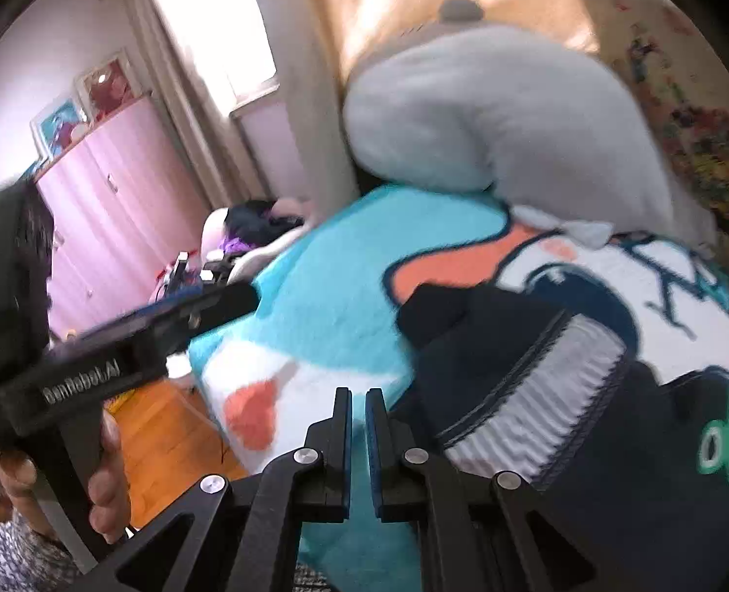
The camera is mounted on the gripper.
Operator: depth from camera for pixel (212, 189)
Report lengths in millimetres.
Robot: 1172 millimetres
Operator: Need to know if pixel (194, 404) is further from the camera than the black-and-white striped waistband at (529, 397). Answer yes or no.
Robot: yes
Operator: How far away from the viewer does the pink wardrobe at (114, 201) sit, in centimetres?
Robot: 102.7 centimetres
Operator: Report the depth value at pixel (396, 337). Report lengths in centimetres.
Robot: 20.5 centimetres
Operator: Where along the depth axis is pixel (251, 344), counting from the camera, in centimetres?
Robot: 23.7 centimetres
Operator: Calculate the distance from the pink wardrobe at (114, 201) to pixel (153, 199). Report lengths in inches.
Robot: 8.6 inches
